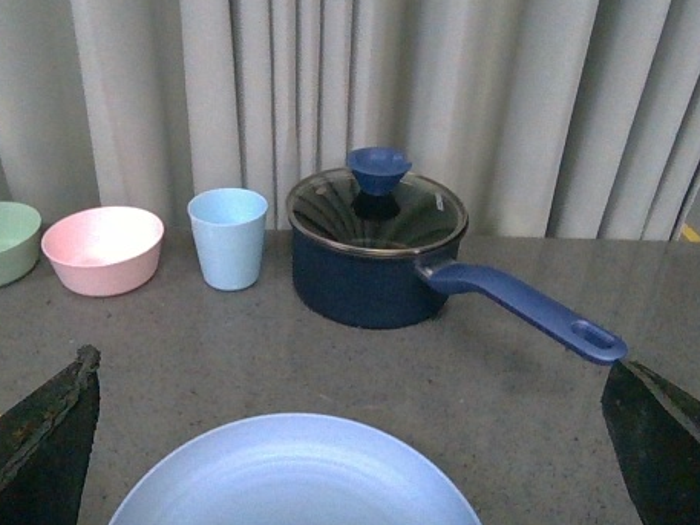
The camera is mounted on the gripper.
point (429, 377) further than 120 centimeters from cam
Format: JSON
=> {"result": false}
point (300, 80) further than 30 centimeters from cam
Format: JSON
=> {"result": true}
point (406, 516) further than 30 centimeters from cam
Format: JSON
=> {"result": true}
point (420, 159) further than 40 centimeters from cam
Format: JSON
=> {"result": true}
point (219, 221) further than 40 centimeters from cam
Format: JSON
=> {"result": true}
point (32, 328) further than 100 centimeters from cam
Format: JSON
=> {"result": false}
